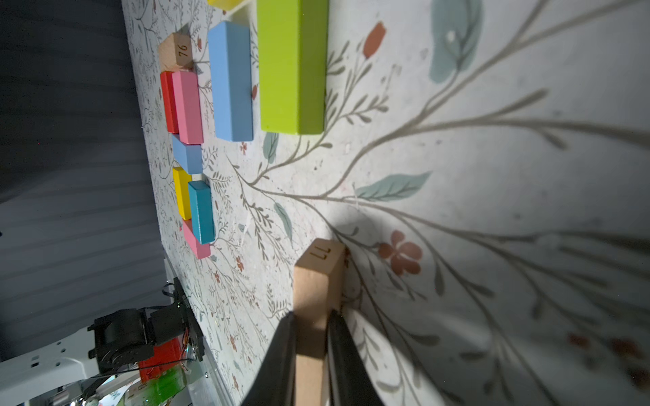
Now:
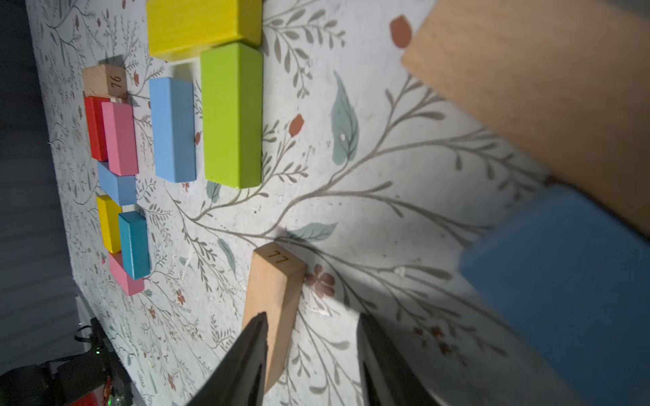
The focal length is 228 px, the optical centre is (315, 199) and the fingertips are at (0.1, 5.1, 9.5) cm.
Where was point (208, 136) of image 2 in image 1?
[264, 86]
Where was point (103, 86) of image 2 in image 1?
[172, 56]
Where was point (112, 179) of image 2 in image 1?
[182, 149]
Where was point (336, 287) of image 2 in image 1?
[423, 263]
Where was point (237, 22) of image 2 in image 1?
out of view
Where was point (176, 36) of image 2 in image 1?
out of view
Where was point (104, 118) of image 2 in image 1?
[174, 90]
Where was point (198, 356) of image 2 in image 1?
[255, 323]
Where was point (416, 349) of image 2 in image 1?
[569, 369]
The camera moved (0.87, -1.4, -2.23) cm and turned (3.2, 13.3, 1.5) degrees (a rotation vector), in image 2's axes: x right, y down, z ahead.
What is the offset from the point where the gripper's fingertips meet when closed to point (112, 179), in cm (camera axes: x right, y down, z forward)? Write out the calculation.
In image 1: (182, 149)
Lens distortion: small, but non-square pixels can throw off triangulation
Depth by eye ≈ 22.4 cm
Right of the camera ≈ -19.9 cm
Down from the camera ≈ -1.8 cm
Offset = (right, down, depth) - fingertips = (-19.9, -1.8, 22.4) - (0.1, 5.1, 9.5) = (-20.0, -6.9, 12.9) cm
Would closing now pinch that exact spot? no
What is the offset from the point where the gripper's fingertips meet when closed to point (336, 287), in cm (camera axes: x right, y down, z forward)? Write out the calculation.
In image 1: (423, 263)
Lens distortion: small
Without the rotation = (423, 263) rotated by (-3.2, -13.3, -1.5) degrees = (366, 269)
Disparity in x = 366 - 336 = 30 px
Pixels from centre = 366 - 315 = 51 px
Depth = (focal length · move right - pixels from centre · move ahead) / disparity = (228 · 0.87 - 51 · (-2.23)) / 30 = (198.36 - (-113.73)) / 30 = 312.09 / 30 = 10.4 cm
Right of the camera ≈ 1.0 cm
Down from the camera ≈ 3.8 cm
Offset = (right, down, depth) - fingertips = (1.0, 3.8, 10.4) - (0.1, 5.1, 9.5) = (0.9, -1.3, 0.9) cm
Would closing now pinch that exact spot? maybe
